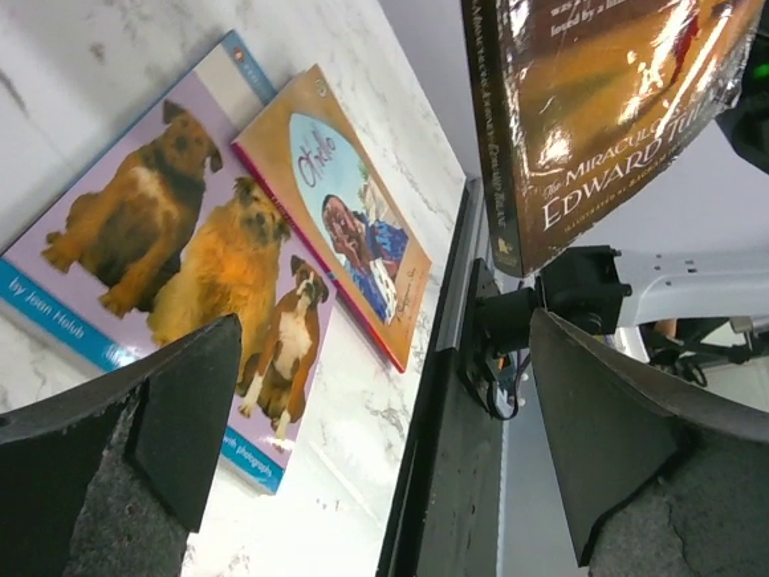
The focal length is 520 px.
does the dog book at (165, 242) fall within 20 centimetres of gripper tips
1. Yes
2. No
1. Yes
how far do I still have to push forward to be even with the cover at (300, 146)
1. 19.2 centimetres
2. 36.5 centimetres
1. 19.2 centimetres
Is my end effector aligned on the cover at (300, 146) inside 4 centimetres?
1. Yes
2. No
2. No
